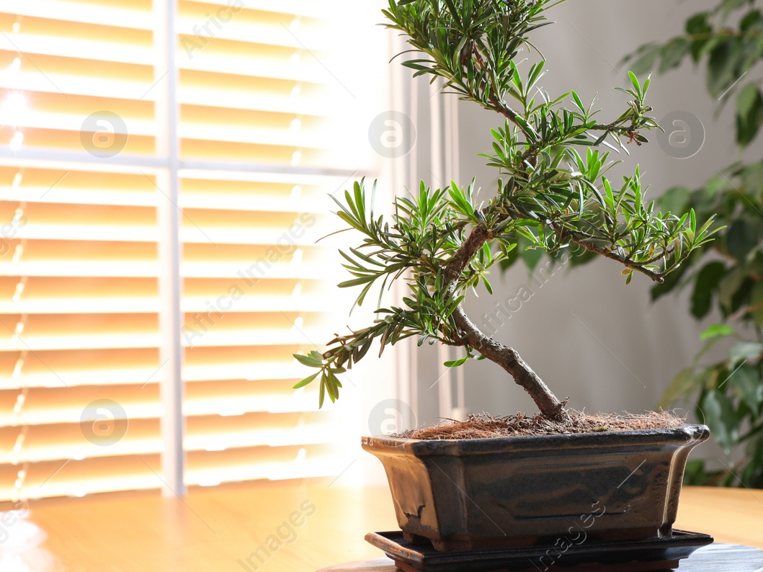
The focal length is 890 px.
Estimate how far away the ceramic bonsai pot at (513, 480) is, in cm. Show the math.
Edge pixels: (361, 445), (709, 432)
Real size ≈ 25.6 cm
Apparent size = √((709 − 361)² + (445 − 432)²) = 348 px
Distance from the camera = focal length × real size / apparent size = 890 × 25.6 / 348 = 65.5 cm
